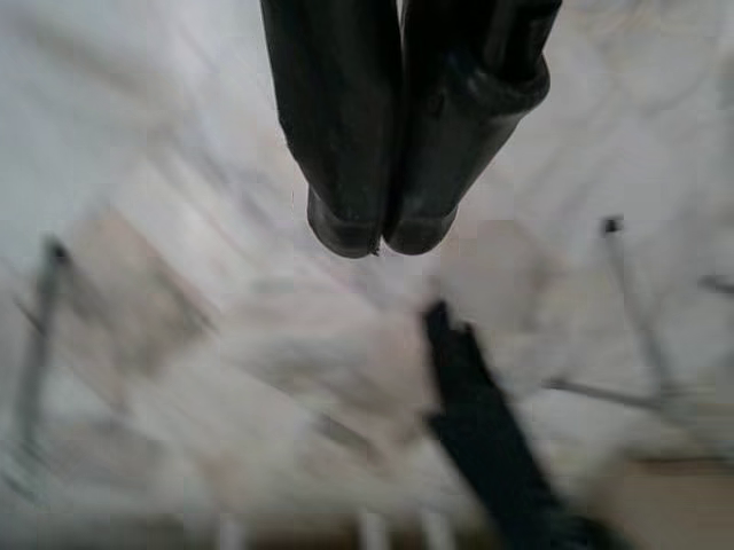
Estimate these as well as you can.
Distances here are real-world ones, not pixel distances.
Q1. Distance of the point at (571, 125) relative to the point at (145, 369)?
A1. 98.8 cm.

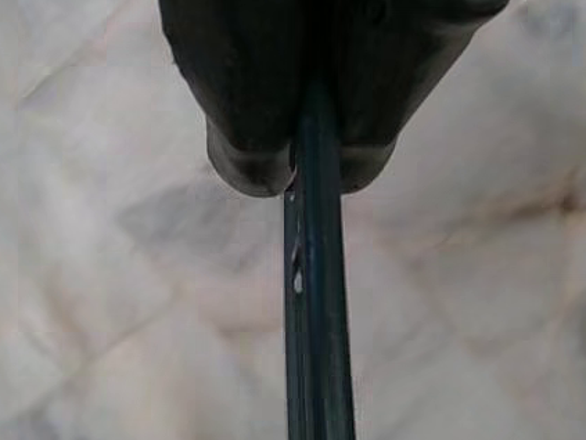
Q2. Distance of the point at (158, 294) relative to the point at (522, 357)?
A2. 52.4 cm.

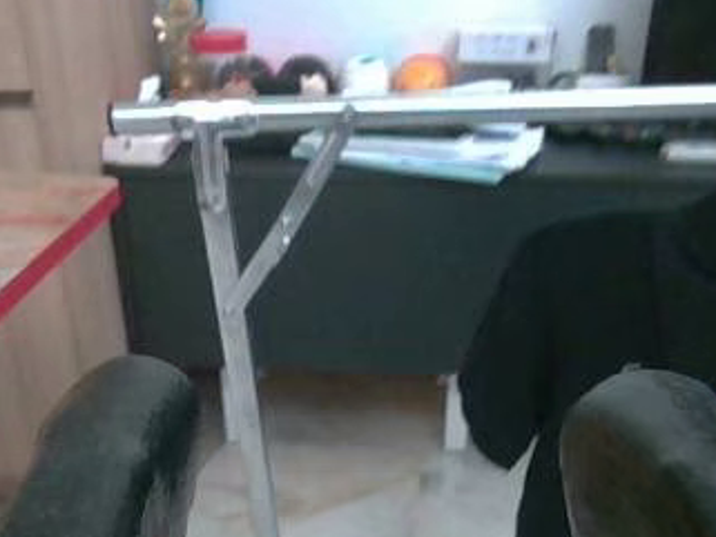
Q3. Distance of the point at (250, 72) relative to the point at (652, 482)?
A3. 151.7 cm.

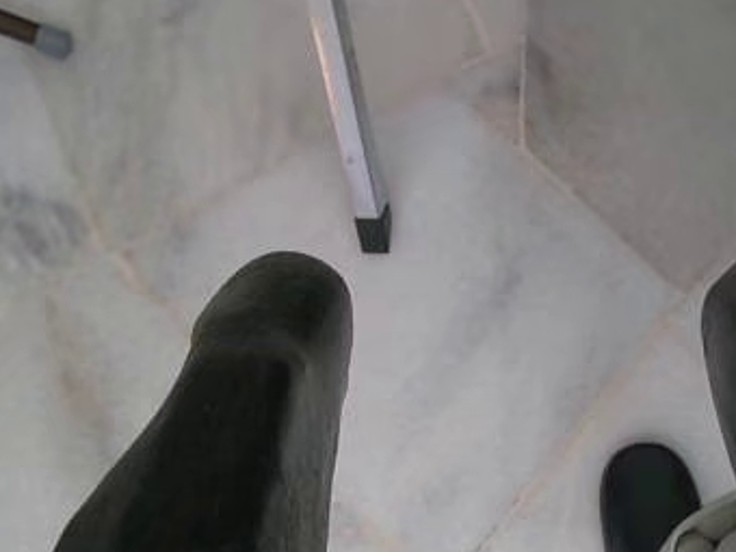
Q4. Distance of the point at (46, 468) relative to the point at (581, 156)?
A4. 47.8 cm.

